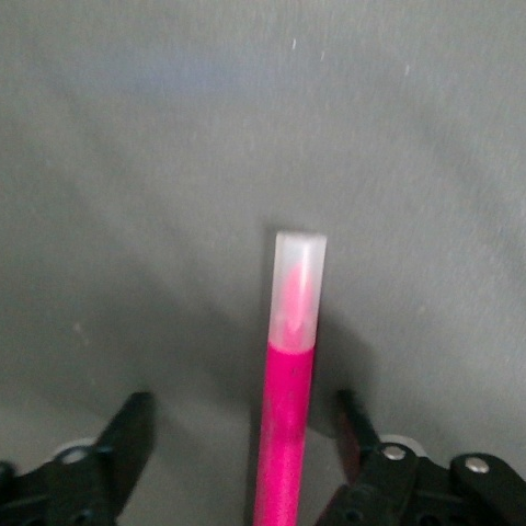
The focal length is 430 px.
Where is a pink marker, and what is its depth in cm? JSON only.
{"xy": [300, 252], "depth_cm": 13.0}
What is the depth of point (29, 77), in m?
0.13
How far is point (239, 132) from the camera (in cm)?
12.7
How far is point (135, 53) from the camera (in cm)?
12.3
